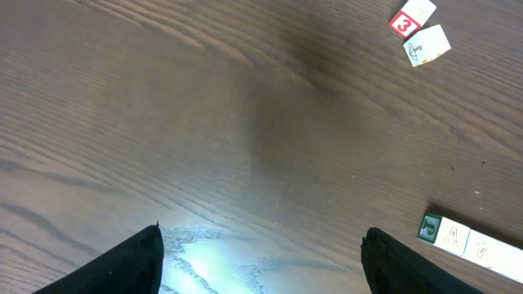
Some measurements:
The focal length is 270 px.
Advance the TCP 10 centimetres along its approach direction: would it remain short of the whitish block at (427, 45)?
Yes
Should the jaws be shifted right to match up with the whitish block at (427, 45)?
Yes
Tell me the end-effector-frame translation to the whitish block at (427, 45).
17.9 centimetres right, 4.6 centimetres up and 23.6 centimetres forward
